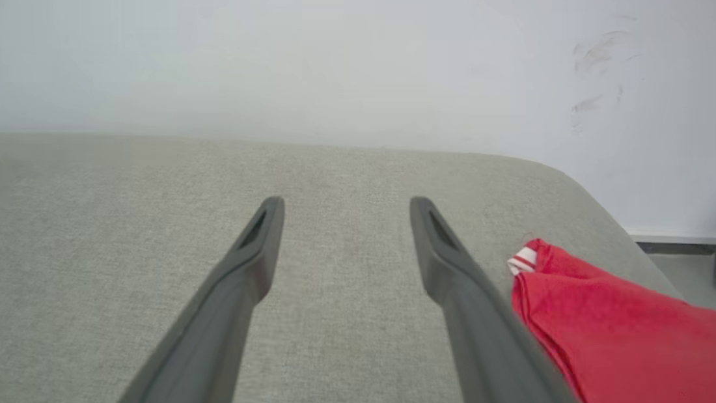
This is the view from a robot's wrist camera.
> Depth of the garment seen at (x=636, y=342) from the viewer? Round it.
22 cm.
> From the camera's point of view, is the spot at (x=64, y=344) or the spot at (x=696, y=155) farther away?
The spot at (x=696, y=155).
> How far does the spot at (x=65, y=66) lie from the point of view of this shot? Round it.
52 cm.
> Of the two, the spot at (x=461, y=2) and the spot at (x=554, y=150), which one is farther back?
The spot at (x=554, y=150).
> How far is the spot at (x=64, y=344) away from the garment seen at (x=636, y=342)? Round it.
38 cm.
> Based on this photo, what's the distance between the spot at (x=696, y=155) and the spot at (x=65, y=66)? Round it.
120 cm.
